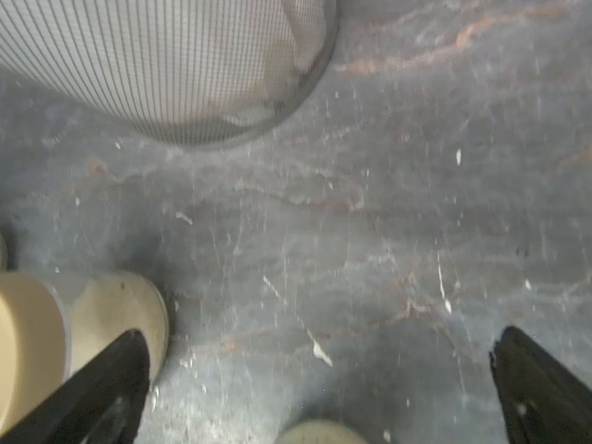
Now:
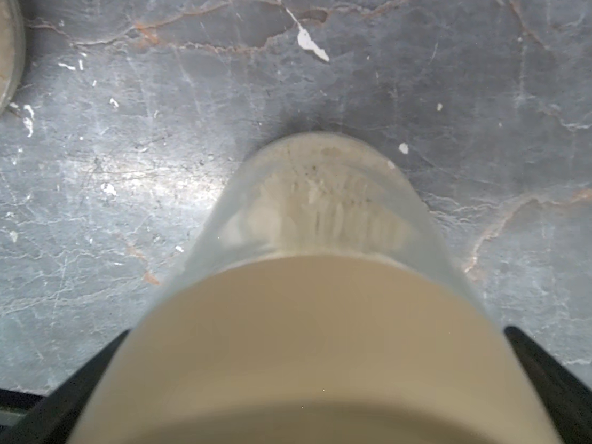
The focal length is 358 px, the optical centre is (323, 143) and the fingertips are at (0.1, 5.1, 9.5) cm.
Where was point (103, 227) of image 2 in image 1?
out of view
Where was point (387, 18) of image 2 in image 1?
[366, 338]
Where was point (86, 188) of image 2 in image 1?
out of view
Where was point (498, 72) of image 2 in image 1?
[444, 377]
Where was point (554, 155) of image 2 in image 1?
out of view
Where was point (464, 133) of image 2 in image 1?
[429, 425]
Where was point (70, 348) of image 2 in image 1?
out of view
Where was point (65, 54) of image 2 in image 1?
[185, 356]
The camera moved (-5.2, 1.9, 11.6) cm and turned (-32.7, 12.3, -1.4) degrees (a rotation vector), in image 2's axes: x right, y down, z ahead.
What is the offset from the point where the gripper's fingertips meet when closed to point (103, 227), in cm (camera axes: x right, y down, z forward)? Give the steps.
Same point in image 1: out of view, so can't triangulate
Estimated depth ~ 15.9 cm
Right of the camera ~ -9.7 cm
Down from the camera ~ 3.5 cm
From the fingertips = (right, down, depth) - fingertips = (-9.7, 3.5, 15.9) - (0.1, 5.1, 9.5) = (-9.8, -1.6, 6.4) cm
Would closing now pinch that exact spot? no
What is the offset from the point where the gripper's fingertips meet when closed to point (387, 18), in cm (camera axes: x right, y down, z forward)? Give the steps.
Same point in image 1: (366, 338)
Lens distortion: small
Corrected for the turn = (366, 338) rotated by (32.7, -12.3, 1.4) degrees = (284, 116)
Shift in x = 284 - 387 = -103 px
Pixels from centre = 284 - 323 = -39 px
Depth = (focal length * move right - pixels from centre * move ahead) / shift = (358 * (-5.2) - (-39) * 11.6) / (-103) = (-1861.6 - (-452.4)) / (-103) = -1409.2 / (-103) = 13.7 cm
Right of the camera ~ 2.5 cm
Down from the camera ~ -4.4 cm
From the fingertips = (right, down, depth) - fingertips = (2.5, -4.4, 13.7) - (0.1, 5.1, 9.5) = (2.4, -9.5, 4.2) cm
Would closing now pinch that exact spot? no
